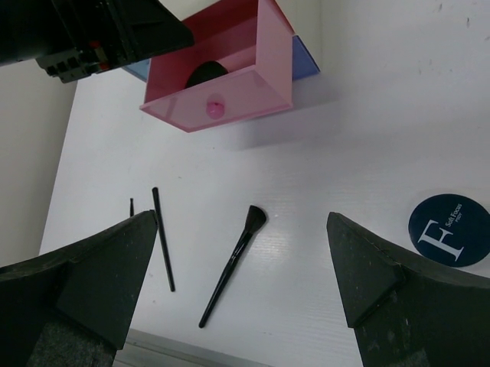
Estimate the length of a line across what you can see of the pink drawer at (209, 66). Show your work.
True size ≈ 16.1 cm
Edge pixels: (150, 66), (292, 66)
Size in pixels = 292 − 150 = 142 px
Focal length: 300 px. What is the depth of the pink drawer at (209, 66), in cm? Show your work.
Distance from the camera = focal length × true size ÷ size in pixels = 300 × 16.1 ÷ 142 = 34.0 cm
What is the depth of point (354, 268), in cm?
11.0
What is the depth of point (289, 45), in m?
0.311
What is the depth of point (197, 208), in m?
0.453
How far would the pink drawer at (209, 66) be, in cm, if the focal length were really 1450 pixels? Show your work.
Distance from the camera = focal length × true size ÷ size in pixels = 1450 × 16.1 ÷ 142 = 164.4 cm
